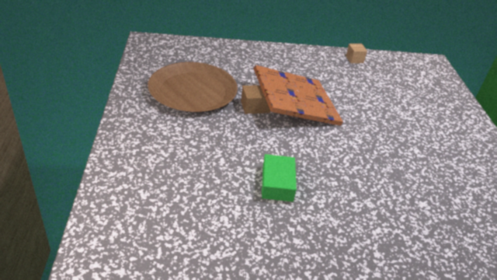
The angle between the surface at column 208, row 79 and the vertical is 89°.
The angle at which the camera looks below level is 40°.
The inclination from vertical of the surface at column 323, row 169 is 90°.
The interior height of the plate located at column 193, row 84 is 1.3 centimetres.
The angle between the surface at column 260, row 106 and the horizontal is 90°.
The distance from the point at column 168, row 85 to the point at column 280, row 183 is 36.8 centimetres.
